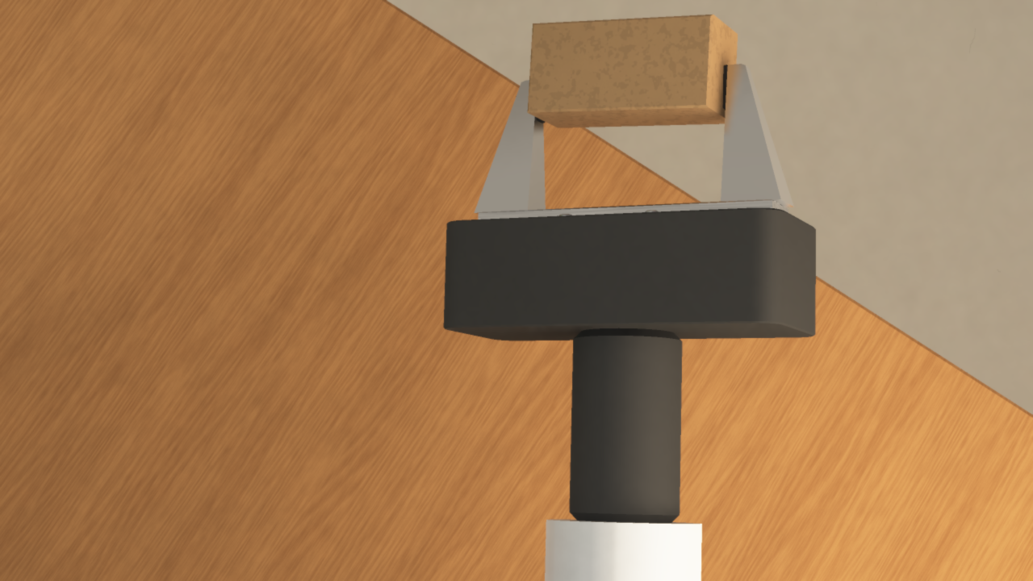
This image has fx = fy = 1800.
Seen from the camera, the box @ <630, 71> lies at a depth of 0.671 metres.
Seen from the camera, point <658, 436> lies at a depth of 0.655 metres.
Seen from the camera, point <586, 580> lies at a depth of 0.642 metres.
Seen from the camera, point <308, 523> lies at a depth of 0.859 metres.
